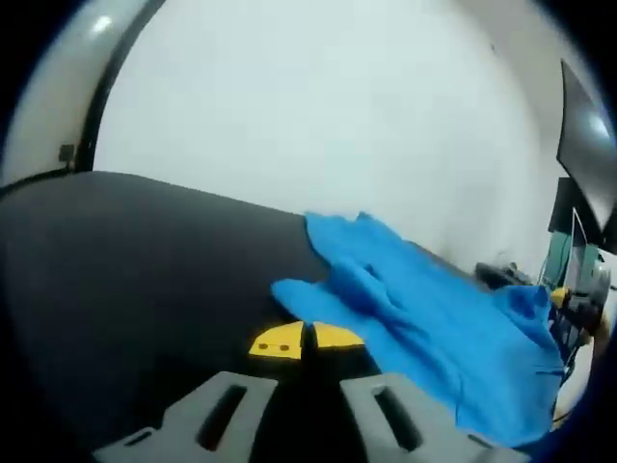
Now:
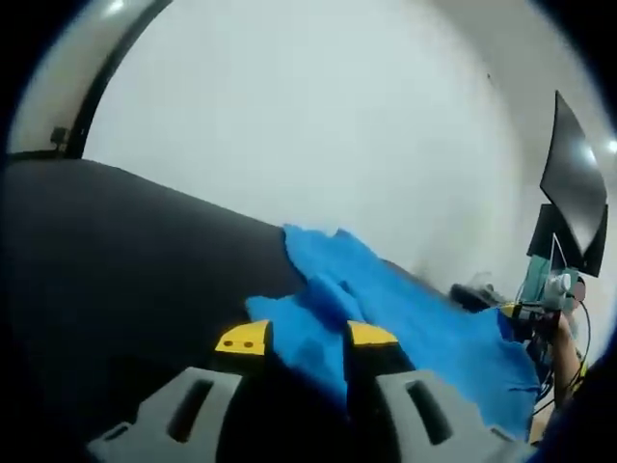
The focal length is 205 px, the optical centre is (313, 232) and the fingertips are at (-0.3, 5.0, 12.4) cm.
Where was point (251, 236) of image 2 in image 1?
[272, 226]
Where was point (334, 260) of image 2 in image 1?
[357, 245]
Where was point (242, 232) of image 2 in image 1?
[263, 223]
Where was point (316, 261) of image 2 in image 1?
[339, 247]
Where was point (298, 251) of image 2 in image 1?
[320, 237]
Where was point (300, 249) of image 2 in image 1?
[322, 235]
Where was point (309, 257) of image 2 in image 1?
[332, 243]
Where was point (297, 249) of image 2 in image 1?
[319, 236]
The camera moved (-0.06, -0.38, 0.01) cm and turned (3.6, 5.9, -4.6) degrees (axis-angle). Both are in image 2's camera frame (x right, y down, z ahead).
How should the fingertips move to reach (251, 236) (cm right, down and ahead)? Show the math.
Match in image 1: (272, 226)
Lens distortion: small
With the camera's turn undone = (272, 226) rotated by (-3.6, -5.9, 4.6) degrees = (250, 235)
Shift in x = 250 − 251 = -1 px, too small to triangulate
Depth ≈ 36.1 cm
Right of the camera ≈ -11.3 cm
Down from the camera ≈ 0.8 cm
From the fingertips = (right, down, depth) − fingertips = (-11.3, 0.8, 36.1) − (-0.3, 5.0, 12.4) = (-11.0, -4.2, 23.7) cm
Would the fingertips close on that exact spot? no
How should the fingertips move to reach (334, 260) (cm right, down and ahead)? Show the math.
Match in image 1: (357, 245)
Lens distortion: small
With the camera's turn undone = (357, 245) rotated by (-3.6, -5.9, 4.6) degrees = (334, 260)
Shift in x = 334 − 334 = 0 px, too small to triangulate
Depth ≈ 39.0 cm
Right of the camera = (x − centre x) × depth ÷ focal length = (334 − 313) × 39.0 ÷ 205 = 4.0 cm
Down from the camera = (y − centre y) × depth ÷ focal length = (260 − 232) × 39.0 ÷ 205 = 5.3 cm
From the fingertips = (right, down, depth) − fingertips = (4.0, 5.3, 39.0) − (-0.3, 5.0, 12.4) = (4.3, 0.3, 26.6) cm
Would the fingertips close on that exact spot? no
